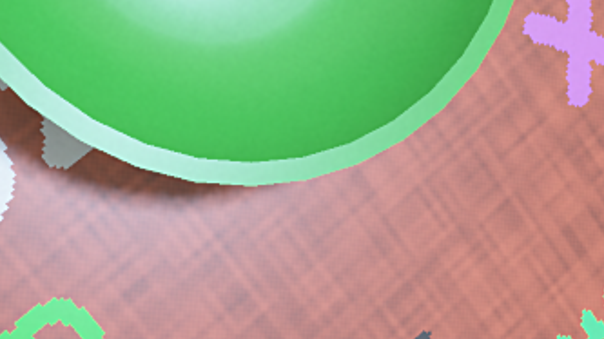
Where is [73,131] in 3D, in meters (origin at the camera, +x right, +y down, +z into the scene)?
(-0.028, -0.005, 0.112)

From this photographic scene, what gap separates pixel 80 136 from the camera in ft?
0.37

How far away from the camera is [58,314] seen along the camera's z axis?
0.435ft

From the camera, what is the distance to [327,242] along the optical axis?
14.9 centimetres

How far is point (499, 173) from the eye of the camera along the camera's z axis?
0.16 m

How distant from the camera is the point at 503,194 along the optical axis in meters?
0.16

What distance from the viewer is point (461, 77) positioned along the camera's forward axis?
133 millimetres

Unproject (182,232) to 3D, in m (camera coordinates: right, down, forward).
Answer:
(-0.018, 0.010, 0.140)

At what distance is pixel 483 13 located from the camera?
5.32 inches

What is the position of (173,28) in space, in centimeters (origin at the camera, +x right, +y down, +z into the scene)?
(-1.9, -2.0, 13.6)

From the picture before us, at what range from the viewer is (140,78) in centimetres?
13.1

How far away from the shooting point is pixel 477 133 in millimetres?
159
